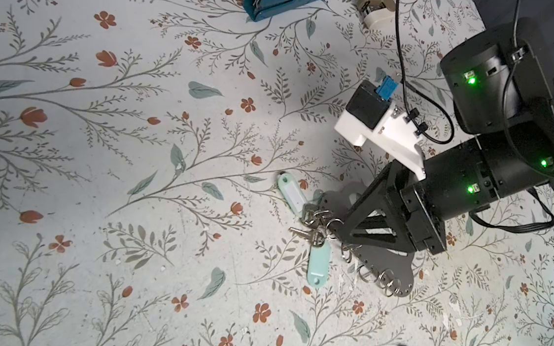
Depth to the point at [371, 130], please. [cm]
27.0
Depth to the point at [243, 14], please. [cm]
42.1
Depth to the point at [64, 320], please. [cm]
27.2
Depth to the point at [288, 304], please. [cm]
32.3
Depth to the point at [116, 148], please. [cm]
32.2
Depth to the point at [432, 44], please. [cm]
55.9
